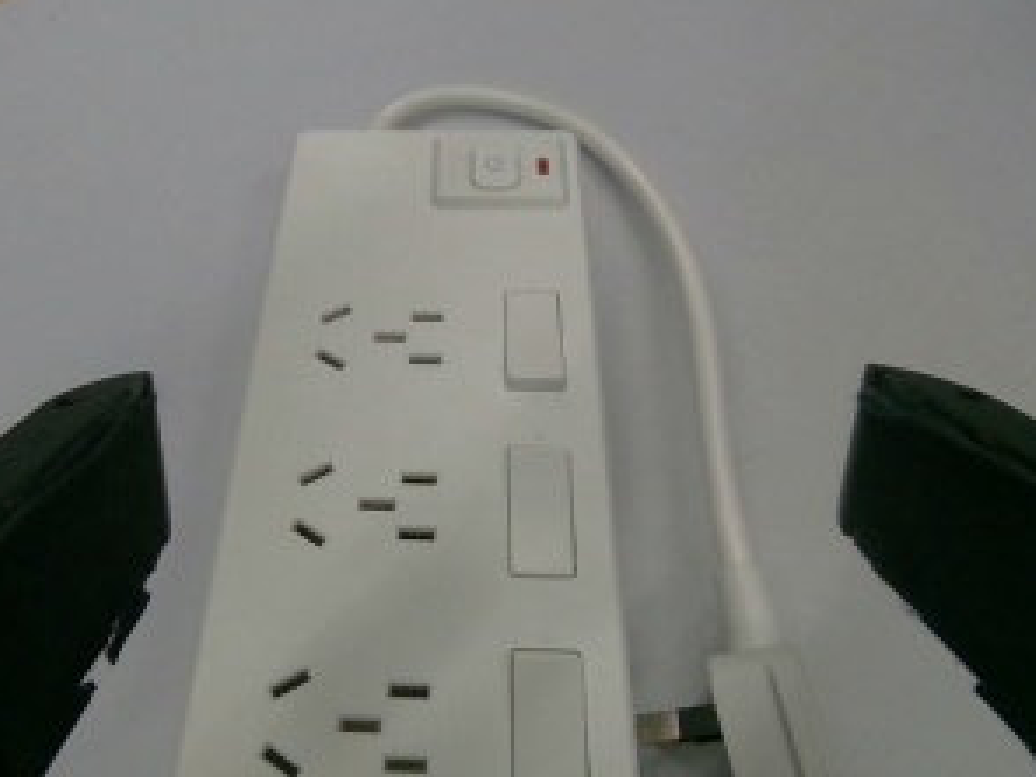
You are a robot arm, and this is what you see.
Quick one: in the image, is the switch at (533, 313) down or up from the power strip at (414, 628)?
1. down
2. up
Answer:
2. up
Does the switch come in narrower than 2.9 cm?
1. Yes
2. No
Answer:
1. Yes
